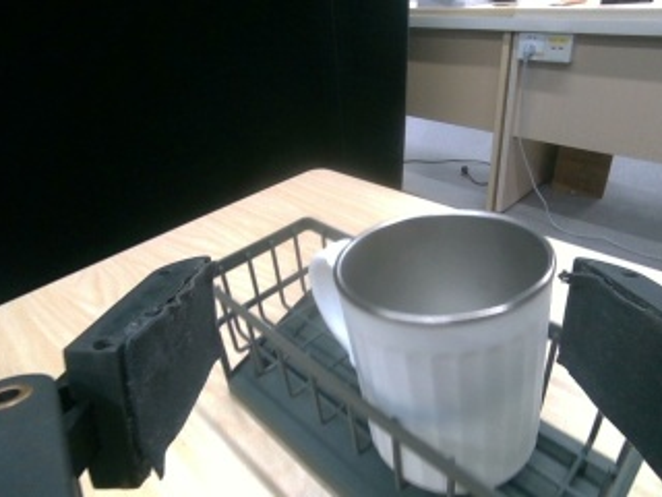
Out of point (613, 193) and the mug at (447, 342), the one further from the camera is point (613, 193).
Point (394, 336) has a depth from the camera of 154mm.
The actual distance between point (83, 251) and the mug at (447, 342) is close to 985mm.
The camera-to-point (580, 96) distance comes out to 1371mm.
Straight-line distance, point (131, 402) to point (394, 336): 102mm.
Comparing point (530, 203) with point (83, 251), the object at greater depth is point (530, 203).
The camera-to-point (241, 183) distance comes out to 1182mm.
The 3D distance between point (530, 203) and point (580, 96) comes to 535mm.
